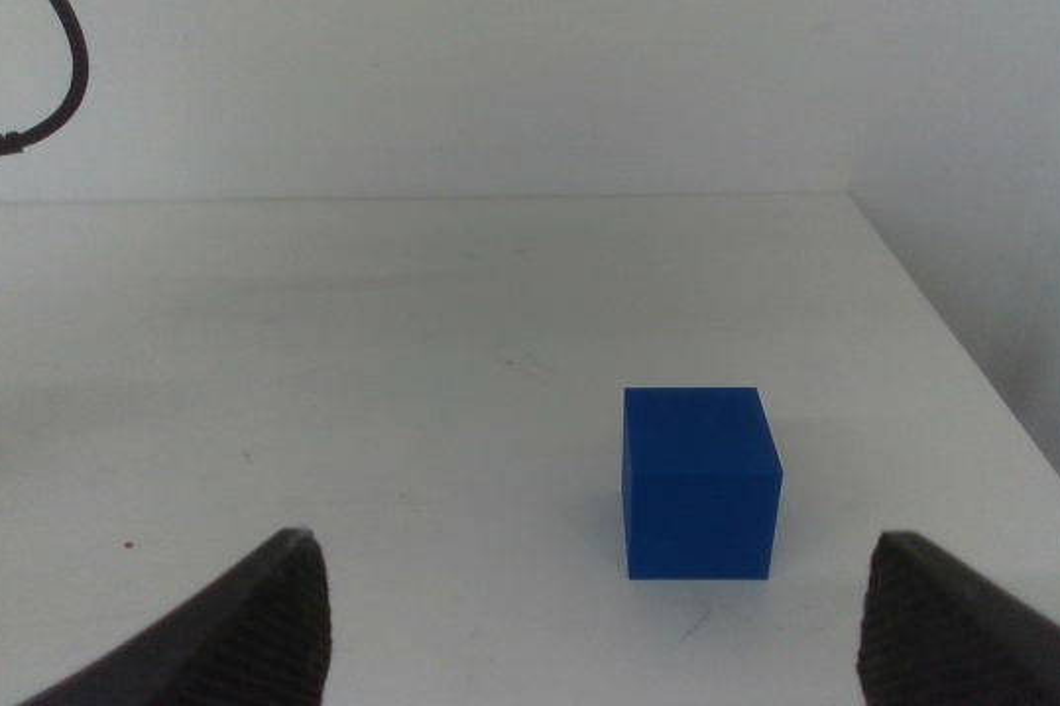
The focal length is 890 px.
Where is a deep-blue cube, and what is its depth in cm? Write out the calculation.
Position in the image: (703, 472)
Edges: (702, 388), (702, 577)
Size in pixels = 577 - 388 = 189 px
Actual size ≈ 6.8 cm
Depth = focal length * actual size / size in pixels = 890 * 6.8 / 189 = 32.0 cm
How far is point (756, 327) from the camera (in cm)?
47.8
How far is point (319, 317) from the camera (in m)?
0.49
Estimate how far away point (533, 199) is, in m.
0.64
